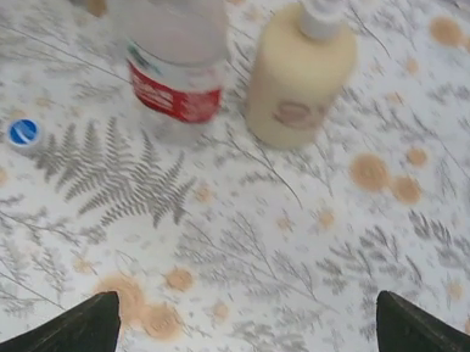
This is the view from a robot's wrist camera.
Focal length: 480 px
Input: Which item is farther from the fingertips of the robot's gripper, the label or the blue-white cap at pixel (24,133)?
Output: The blue-white cap.
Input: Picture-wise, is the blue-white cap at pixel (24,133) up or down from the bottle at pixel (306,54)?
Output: Down.
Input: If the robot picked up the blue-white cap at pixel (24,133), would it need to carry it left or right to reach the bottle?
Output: Right.
